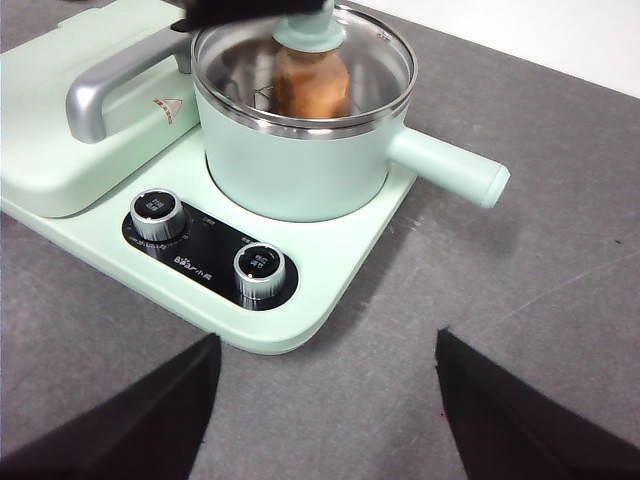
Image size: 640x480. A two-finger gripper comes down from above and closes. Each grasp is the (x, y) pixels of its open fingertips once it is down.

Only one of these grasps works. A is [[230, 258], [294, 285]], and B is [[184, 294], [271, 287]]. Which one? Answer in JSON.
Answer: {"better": "A", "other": "finger_hits_object"}

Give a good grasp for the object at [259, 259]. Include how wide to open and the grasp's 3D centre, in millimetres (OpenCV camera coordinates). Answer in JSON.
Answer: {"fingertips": [[217, 276], [300, 274]], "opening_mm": 55, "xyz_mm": [-46, 24, 300]}

